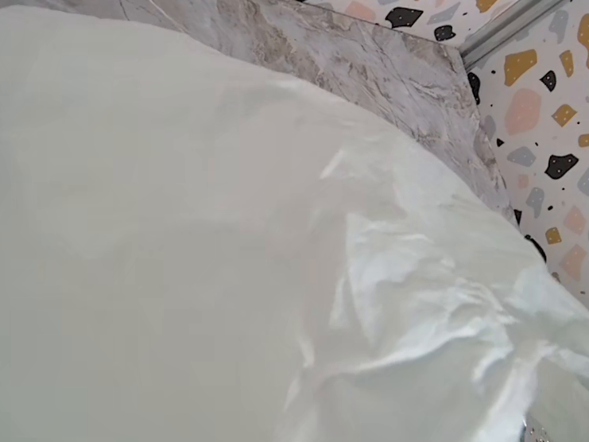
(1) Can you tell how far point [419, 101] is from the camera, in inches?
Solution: 26.8 in
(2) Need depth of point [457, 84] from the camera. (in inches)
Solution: 30.0 in
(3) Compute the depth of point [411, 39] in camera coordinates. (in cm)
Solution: 72.1 cm
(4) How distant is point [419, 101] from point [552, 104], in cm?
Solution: 22.6 cm
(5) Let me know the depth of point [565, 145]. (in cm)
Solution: 76.1 cm
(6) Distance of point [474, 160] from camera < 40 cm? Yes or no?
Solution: No
